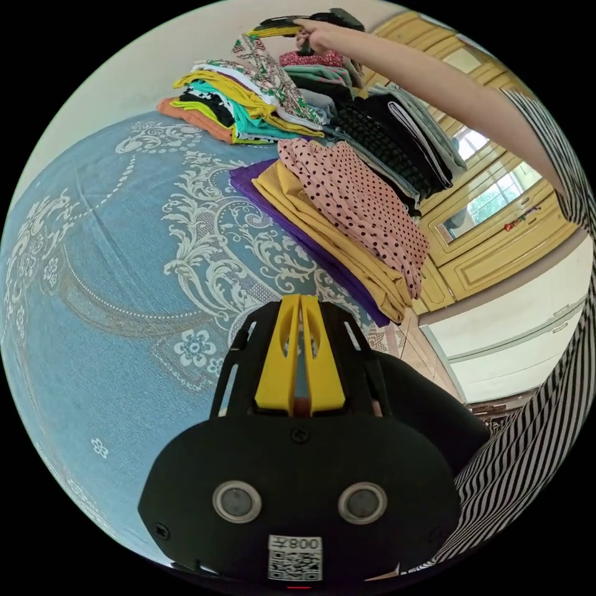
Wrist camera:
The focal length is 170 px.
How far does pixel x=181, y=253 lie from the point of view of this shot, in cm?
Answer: 20.1
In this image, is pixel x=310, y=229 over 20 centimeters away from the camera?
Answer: Yes.
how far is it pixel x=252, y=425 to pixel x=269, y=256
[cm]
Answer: 25.0
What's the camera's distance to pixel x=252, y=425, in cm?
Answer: 4.9
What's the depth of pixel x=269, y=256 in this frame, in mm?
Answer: 267
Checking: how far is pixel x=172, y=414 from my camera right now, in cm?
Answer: 13.7
